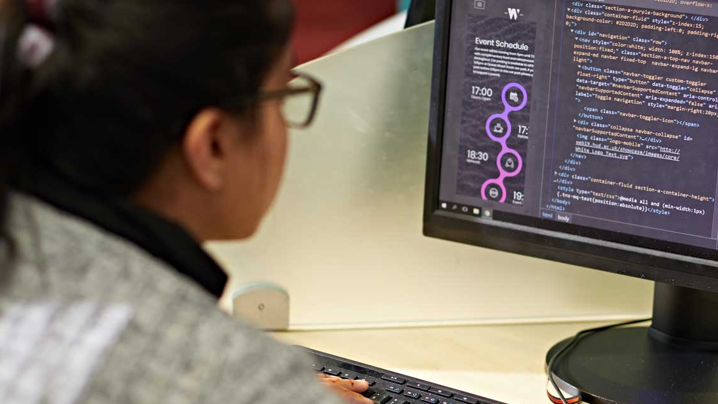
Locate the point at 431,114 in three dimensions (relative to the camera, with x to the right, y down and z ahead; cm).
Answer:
(8, -10, 144)

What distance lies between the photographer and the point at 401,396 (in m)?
1.31

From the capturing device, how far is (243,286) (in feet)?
5.20

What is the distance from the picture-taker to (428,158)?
145 cm

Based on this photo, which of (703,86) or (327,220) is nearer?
(703,86)

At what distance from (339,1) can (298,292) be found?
5.83 m

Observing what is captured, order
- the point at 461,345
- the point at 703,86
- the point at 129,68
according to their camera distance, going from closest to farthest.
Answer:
the point at 129,68
the point at 703,86
the point at 461,345

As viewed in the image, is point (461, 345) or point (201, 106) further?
point (461, 345)

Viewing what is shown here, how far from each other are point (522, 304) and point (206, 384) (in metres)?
0.84

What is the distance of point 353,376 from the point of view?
1367 mm

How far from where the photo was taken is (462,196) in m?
1.45

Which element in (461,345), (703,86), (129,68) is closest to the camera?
(129,68)

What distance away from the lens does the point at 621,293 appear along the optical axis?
1581mm

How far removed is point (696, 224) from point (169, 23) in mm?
688

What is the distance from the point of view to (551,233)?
140cm

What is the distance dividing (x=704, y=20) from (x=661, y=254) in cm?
26

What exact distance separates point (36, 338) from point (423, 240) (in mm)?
840

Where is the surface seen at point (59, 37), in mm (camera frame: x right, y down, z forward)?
(-204, -113, 859)

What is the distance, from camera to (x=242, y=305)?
5.15 feet

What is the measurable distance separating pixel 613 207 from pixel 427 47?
33 cm

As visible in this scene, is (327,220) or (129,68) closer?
(129,68)

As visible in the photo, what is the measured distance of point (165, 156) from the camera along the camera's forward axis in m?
0.91

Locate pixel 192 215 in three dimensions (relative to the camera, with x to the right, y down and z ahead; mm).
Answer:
(-127, 11, 960)
